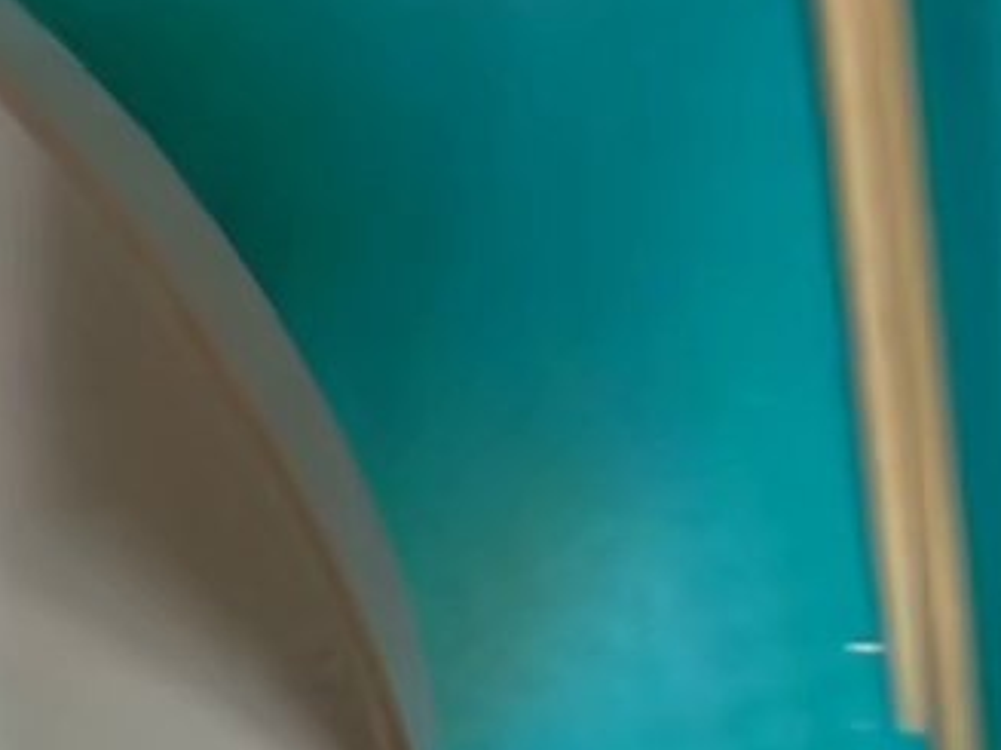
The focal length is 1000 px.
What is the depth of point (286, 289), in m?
0.177
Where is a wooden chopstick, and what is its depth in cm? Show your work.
Position in the image: (880, 304)
Edge pixels: (857, 360), (942, 351)
Size in pixels = √((942 − 857)² + (360 − 351)²) = 85 px
Actual size ≈ 1.6 cm
Distance from the camera = focal length × actual size ÷ size in pixels = 1000 × 1.6 ÷ 85 = 18.8 cm
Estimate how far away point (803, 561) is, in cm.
20.8
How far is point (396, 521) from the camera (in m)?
0.198
